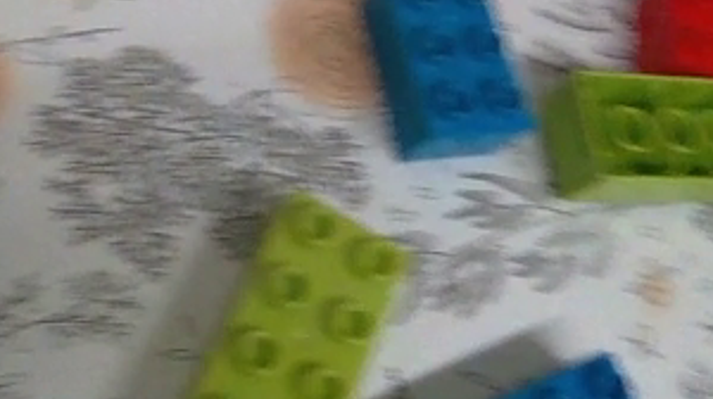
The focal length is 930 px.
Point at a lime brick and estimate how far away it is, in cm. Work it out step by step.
Location: (291, 347)
Edge pixels: (225, 318), (360, 384)
Size in the image = sqrt((360 - 225)^2 + (384 - 318)^2) = 150 px
Physical size ≈ 3.3 cm
Depth = focal length * physical size / size in the image = 930 * 3.3 / 150 = 20.5 cm
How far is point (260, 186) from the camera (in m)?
0.234
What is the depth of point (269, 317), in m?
0.200
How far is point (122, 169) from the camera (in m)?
0.225
